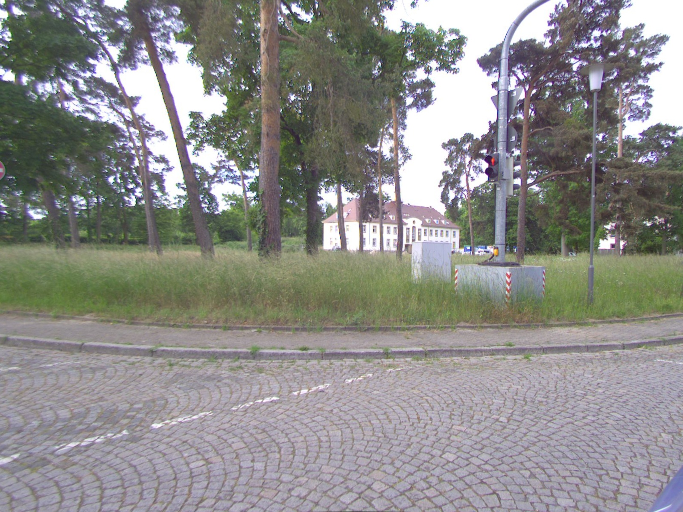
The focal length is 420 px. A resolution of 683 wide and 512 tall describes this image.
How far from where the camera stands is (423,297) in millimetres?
8677

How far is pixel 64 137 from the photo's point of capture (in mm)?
13841

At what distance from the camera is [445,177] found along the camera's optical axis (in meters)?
71.0

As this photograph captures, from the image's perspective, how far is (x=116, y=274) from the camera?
8.94 meters

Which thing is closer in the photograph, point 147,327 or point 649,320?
point 147,327

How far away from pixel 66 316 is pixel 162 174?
134 feet

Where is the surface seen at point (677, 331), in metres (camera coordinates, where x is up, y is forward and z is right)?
(-1.35, 7.61, 6.25)

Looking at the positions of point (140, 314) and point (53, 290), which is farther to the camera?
point (53, 290)

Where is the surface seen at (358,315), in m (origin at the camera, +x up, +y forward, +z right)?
(-0.99, 7.44, 0.31)

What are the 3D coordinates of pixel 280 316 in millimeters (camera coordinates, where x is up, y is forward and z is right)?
(-1048, 7750, -1102)

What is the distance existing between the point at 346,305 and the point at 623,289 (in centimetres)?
703

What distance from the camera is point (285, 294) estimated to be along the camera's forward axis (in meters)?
8.21

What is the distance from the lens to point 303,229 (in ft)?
68.9

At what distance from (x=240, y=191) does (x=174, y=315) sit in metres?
11.3

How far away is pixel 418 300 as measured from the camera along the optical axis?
858 centimetres

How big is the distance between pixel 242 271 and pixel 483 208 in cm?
7081

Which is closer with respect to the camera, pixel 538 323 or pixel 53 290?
pixel 538 323

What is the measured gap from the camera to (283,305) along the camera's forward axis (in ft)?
26.6

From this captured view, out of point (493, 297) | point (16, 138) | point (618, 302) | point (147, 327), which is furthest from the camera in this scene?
point (16, 138)

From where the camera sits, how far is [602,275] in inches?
414

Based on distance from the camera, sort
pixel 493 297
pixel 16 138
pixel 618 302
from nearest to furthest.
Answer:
1. pixel 493 297
2. pixel 618 302
3. pixel 16 138

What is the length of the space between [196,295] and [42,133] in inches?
416

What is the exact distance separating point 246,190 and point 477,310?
512 inches
